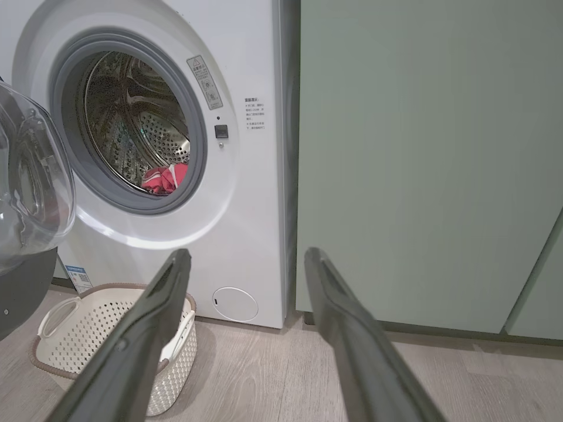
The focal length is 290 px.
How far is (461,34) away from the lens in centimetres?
41.9

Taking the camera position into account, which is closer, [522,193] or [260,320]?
[522,193]

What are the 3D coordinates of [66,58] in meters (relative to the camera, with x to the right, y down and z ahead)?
(-0.401, -0.289, 0.505)

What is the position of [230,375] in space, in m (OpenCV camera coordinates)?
(-0.114, 0.377, 0.617)

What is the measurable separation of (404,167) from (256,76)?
28.1 cm

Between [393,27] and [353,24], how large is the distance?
54 mm

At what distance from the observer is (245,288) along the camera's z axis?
65.8 cm

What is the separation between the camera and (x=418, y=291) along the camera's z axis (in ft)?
1.997

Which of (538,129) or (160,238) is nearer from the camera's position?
(538,129)

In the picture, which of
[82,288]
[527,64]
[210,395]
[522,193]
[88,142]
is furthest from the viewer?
[82,288]

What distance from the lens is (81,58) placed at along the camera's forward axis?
501 mm

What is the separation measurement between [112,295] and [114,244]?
0.425 feet

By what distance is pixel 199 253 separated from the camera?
633 millimetres

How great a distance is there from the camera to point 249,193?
548 millimetres

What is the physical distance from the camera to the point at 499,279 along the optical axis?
1.879 feet

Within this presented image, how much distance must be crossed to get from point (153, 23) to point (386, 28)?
357 mm

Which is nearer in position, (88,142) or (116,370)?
(116,370)

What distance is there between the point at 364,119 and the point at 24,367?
955 millimetres

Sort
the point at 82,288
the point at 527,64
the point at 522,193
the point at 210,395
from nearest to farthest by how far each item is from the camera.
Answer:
the point at 527,64
the point at 522,193
the point at 210,395
the point at 82,288

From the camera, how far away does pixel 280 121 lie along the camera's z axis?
0.491m

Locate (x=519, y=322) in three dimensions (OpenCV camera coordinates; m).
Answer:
(0.485, 0.227, 0.608)

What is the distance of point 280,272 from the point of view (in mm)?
621

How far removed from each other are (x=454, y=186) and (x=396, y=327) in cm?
35.7
